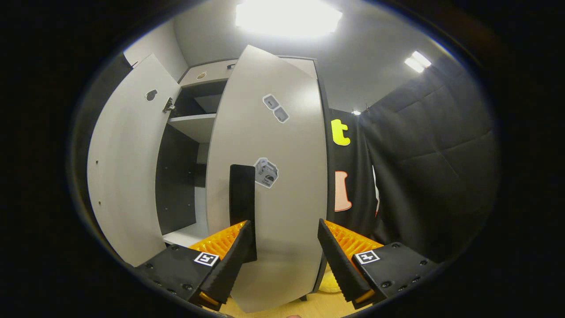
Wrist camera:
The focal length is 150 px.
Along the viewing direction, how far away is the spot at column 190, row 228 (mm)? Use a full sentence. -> Relative to the camera, the spot at column 190, row 228 sits at a depth of 420mm.
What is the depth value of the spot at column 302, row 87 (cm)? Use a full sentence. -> From where the picture was taken, the spot at column 302, row 87 is about 31.9cm away.
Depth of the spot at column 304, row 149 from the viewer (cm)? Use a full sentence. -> In camera coordinates, the spot at column 304, row 149 has a depth of 29.0cm.
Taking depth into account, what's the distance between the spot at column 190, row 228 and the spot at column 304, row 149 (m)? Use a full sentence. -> As the crow flies, the spot at column 190, row 228 to the spot at column 304, row 149 is 0.554m.
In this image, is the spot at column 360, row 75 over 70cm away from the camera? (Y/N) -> Y
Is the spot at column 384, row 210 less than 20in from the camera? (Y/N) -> N
